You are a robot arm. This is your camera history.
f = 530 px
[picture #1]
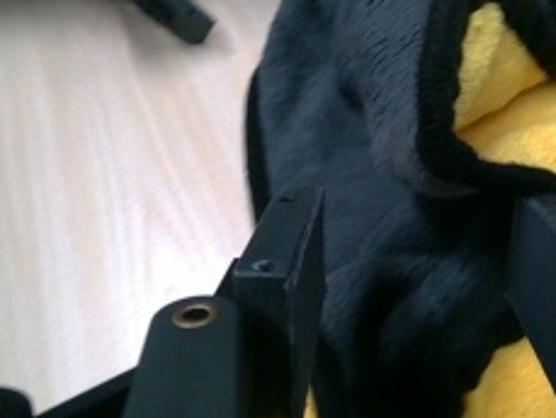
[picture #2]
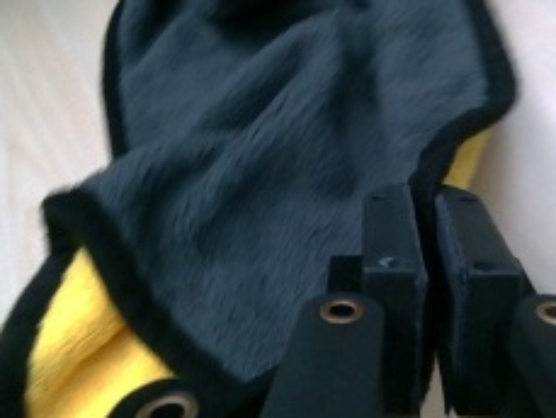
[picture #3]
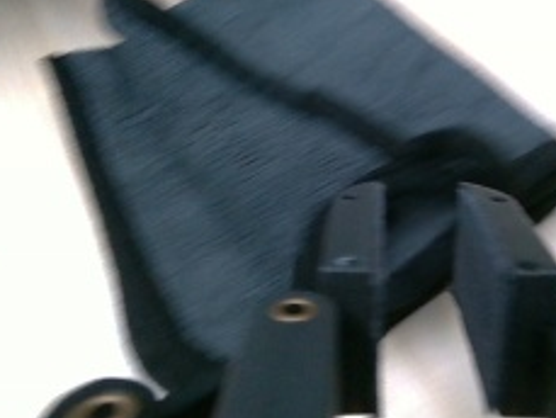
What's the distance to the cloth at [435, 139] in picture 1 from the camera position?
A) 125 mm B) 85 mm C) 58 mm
B
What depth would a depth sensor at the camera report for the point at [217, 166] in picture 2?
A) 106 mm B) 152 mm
B
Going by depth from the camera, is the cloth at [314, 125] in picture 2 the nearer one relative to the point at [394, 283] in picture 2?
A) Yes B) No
B
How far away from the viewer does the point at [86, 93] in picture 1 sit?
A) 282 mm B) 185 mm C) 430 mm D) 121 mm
A
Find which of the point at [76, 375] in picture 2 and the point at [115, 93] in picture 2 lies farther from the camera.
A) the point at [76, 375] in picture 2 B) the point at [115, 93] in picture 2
B
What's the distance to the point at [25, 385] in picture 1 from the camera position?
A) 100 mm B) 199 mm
B
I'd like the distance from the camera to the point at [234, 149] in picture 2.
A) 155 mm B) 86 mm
A
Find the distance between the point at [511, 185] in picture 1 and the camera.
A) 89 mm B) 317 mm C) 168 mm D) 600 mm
A
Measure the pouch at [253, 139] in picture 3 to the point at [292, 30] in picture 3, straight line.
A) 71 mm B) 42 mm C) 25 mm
A
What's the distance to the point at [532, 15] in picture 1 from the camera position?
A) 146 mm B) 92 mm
B
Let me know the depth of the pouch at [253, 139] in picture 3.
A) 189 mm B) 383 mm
A
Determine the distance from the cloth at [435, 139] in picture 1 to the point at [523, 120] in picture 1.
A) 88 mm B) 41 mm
B
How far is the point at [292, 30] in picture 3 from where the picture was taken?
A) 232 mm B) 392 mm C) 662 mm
A
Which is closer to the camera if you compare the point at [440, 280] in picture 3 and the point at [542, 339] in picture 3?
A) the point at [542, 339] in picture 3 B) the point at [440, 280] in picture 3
A
